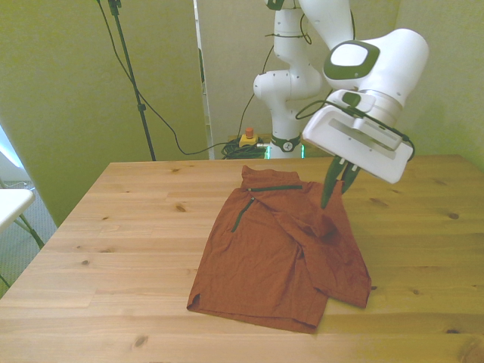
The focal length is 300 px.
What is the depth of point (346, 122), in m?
0.527
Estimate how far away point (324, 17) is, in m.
0.670
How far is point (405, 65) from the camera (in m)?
0.497
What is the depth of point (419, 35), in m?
0.503
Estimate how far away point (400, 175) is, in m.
0.539
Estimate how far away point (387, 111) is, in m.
0.503
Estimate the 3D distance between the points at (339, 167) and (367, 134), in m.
0.076
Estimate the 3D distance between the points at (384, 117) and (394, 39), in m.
0.140
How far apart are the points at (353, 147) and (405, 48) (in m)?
0.183
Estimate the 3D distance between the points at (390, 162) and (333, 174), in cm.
10.4
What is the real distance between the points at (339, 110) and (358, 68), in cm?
8.6
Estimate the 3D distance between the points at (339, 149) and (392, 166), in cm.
10.3
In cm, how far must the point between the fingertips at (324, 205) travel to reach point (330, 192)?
2.9
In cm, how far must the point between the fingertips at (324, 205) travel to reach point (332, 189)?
3.5
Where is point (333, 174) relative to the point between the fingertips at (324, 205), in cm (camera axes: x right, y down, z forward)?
1.4, -5.8, -1.6
